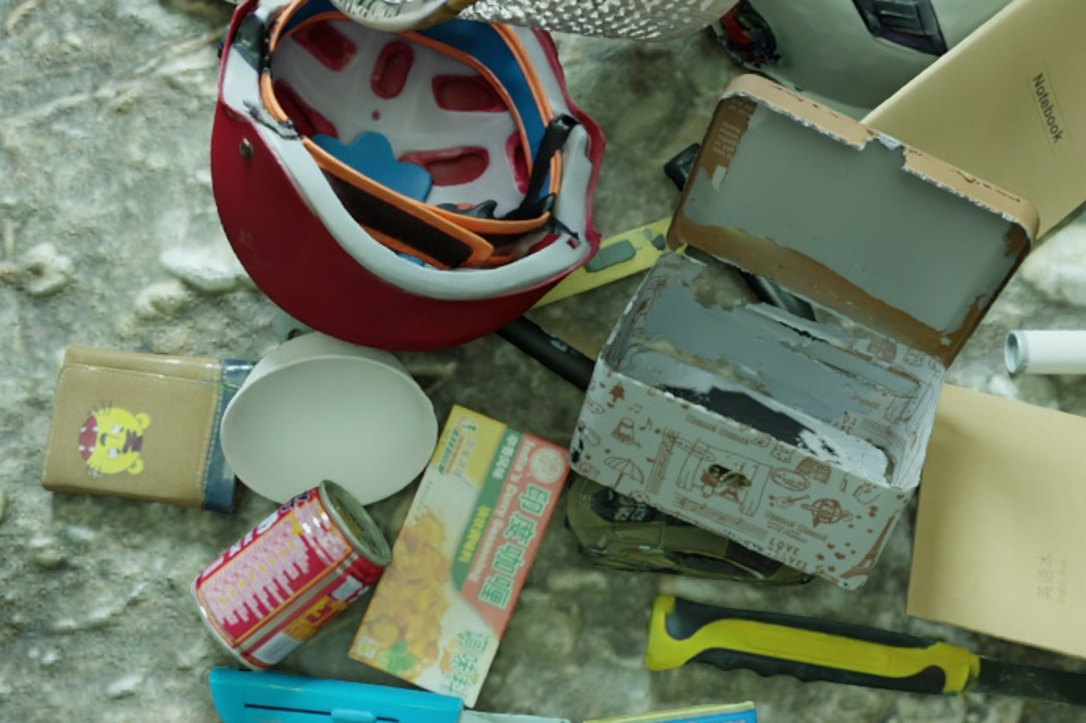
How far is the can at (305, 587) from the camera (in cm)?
79.9
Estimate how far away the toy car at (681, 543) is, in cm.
82.8
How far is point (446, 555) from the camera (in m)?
0.815
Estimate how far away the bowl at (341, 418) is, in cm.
81.7
